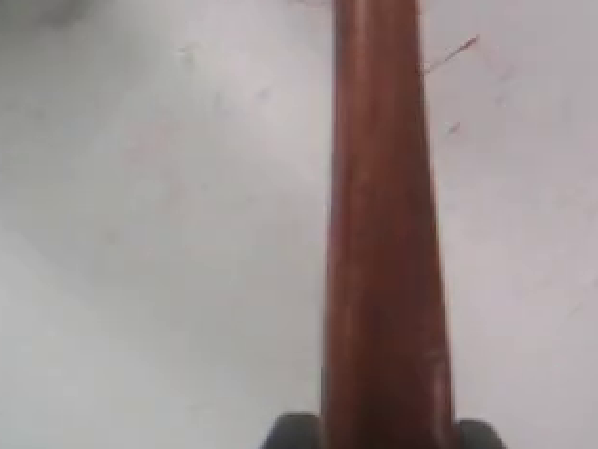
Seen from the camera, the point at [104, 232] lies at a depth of 296 millimetres.
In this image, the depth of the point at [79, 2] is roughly 297 millimetres.
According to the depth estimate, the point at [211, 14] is 313 millimetres from the camera.
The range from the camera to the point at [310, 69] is 325 millimetres.
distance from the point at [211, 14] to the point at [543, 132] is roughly 135 millimetres
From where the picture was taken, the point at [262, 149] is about 316 millimetres away.
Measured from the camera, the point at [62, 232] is 292 millimetres away.
